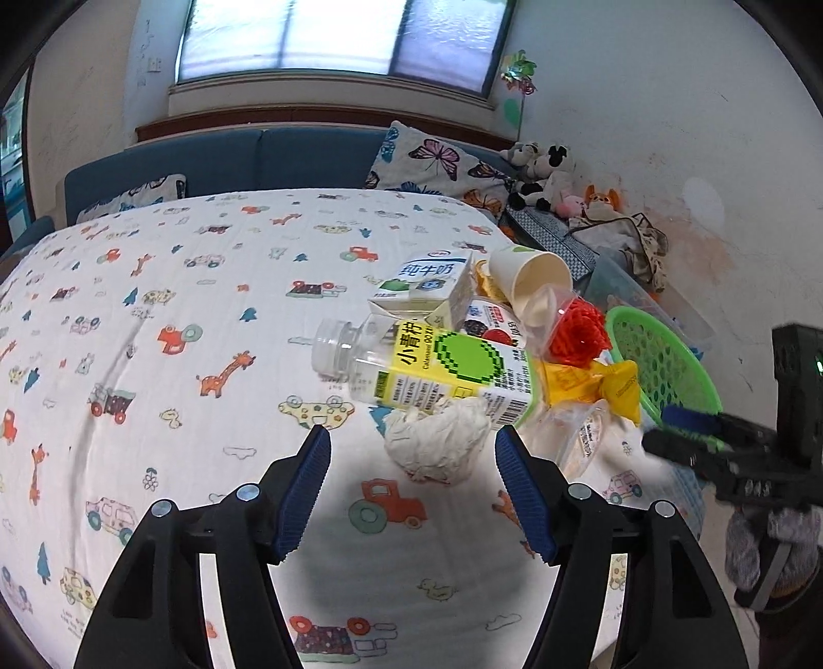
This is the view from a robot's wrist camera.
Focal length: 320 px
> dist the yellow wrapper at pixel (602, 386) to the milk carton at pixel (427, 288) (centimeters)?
15.2 cm.
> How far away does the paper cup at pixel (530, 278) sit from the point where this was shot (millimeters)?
266 mm.
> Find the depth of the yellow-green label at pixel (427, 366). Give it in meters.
0.196 m.
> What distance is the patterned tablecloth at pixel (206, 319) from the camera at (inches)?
9.5 in.
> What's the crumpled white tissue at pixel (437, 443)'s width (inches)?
2.2 in.
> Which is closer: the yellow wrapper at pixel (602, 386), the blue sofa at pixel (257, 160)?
The yellow wrapper.
